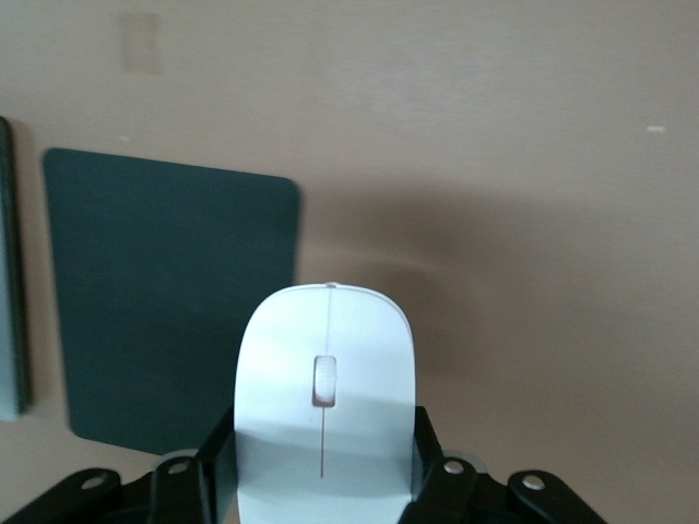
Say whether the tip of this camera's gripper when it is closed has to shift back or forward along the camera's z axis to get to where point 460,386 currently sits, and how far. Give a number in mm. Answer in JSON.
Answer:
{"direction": "forward", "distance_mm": 89}

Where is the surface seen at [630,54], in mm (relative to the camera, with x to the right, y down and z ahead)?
(127, -97, 192)

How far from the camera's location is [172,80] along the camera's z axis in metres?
0.227

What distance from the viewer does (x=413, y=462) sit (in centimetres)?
13.2

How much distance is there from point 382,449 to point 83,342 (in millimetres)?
246

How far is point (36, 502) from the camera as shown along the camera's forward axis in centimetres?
10.2

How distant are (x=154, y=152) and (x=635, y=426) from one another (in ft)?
1.046

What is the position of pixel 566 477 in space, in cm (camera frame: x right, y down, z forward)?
(13.2, 13.1, 26.0)

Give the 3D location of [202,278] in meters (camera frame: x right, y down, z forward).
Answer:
(-0.091, 0.007, 0.257)

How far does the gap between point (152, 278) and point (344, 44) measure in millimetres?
177

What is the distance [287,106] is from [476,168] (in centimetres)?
10.4

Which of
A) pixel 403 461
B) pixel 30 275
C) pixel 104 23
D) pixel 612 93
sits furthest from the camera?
pixel 30 275

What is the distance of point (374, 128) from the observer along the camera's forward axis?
0.218 m

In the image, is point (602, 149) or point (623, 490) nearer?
point (602, 149)

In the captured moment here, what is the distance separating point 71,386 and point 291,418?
0.815 ft

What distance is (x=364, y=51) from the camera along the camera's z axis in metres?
0.209

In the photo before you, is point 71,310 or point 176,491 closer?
point 176,491

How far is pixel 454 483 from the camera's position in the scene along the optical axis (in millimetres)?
106

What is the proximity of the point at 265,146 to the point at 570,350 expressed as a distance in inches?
8.02

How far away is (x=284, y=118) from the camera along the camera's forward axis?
224 millimetres

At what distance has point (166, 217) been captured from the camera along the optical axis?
25.0cm

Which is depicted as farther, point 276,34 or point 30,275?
point 30,275

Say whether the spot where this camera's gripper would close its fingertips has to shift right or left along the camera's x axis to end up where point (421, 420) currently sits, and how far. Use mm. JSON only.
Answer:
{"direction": "right", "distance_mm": 33}

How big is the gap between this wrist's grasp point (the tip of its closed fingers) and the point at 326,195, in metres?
0.122

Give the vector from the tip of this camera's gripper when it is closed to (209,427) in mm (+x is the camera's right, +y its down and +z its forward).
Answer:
(-88, 48, 124)

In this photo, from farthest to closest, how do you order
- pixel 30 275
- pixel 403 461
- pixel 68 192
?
pixel 30 275
pixel 68 192
pixel 403 461

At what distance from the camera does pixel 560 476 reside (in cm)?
26.0
